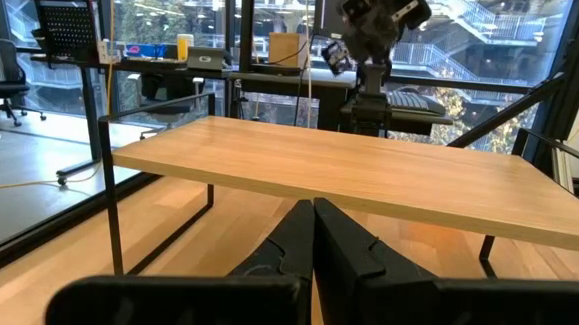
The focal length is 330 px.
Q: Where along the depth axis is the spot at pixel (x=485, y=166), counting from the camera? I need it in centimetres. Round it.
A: 34 centimetres
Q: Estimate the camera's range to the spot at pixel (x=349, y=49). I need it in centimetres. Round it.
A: 59 centimetres
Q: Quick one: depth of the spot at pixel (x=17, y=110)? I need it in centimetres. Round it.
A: 362 centimetres
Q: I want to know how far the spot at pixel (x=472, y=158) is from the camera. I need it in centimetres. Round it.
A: 37 centimetres
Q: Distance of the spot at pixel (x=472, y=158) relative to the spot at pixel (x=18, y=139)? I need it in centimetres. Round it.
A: 388 centimetres
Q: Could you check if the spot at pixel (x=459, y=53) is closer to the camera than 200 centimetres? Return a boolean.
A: false
